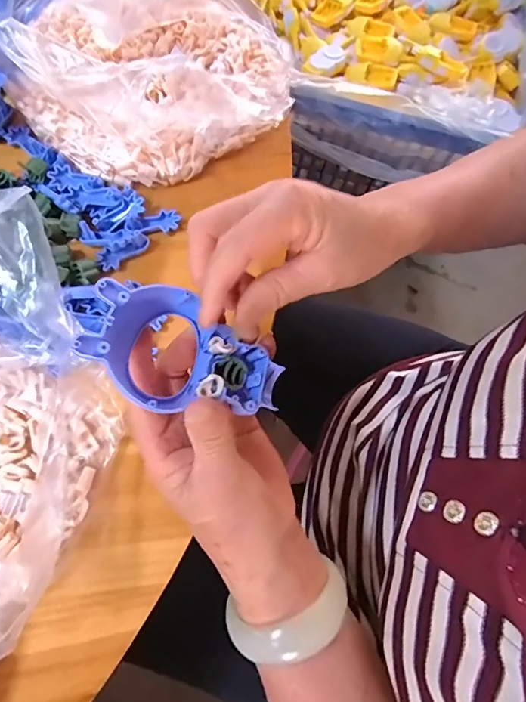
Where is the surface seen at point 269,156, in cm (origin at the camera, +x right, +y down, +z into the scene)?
(0.5, -16.2, 32.9)

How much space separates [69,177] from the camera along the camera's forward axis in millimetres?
298

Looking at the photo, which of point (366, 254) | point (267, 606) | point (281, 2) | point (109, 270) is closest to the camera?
point (366, 254)

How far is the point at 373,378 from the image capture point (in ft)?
1.340

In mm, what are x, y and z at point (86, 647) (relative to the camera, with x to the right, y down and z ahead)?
(-95, 156, 249)

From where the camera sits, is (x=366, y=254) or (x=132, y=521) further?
(x=132, y=521)

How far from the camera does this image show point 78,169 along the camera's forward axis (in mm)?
302

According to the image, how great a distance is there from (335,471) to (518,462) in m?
0.176

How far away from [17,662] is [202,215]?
9.97 inches

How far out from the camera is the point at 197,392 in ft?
0.694

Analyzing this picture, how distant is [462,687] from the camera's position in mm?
201

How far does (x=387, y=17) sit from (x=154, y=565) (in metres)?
1.242

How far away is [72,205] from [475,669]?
340 millimetres

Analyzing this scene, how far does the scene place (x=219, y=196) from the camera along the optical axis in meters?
0.324

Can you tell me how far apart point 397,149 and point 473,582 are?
826 mm

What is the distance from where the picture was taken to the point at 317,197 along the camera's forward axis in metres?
0.191

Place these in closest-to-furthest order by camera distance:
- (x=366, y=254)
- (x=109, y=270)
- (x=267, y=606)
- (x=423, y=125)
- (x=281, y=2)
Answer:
(x=366, y=254)
(x=267, y=606)
(x=109, y=270)
(x=423, y=125)
(x=281, y=2)

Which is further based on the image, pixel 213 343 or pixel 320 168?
pixel 320 168

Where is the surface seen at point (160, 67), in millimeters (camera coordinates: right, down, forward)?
(-65, -180, 242)

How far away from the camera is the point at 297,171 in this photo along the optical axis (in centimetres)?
96.1

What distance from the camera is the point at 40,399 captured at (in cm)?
26.2

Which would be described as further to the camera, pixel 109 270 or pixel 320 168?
pixel 320 168

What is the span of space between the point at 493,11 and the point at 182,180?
114.3 centimetres
